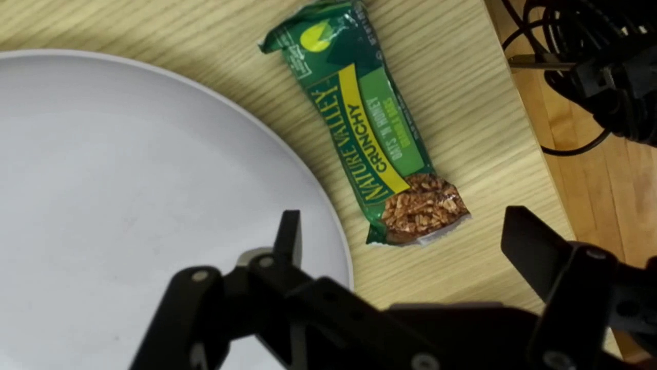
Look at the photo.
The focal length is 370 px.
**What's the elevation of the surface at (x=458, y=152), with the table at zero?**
0.0 centimeters

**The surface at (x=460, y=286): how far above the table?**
0.0 centimeters

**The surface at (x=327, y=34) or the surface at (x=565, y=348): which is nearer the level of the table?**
the surface at (x=327, y=34)

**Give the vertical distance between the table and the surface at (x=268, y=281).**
10.6 centimeters

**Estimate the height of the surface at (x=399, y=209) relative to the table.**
2.2 centimeters

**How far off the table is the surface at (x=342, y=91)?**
2.6 centimeters

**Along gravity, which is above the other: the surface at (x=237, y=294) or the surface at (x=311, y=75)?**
the surface at (x=237, y=294)

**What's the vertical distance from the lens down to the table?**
19.2 centimeters

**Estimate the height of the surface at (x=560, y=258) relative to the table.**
9.5 centimeters

